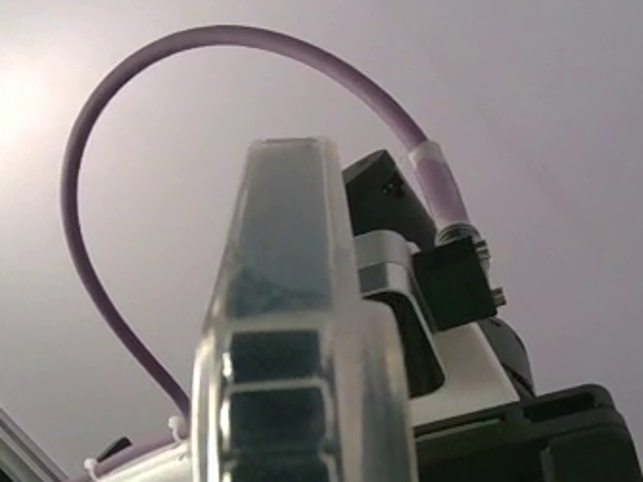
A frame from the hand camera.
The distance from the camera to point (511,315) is 76.0 cm.
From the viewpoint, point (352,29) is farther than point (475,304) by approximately 52.1 cm.
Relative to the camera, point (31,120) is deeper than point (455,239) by 57.8 cm.
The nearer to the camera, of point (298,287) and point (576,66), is point (298,287).
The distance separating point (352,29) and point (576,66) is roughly 19.5 cm.
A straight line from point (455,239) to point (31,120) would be 66.8 cm long.
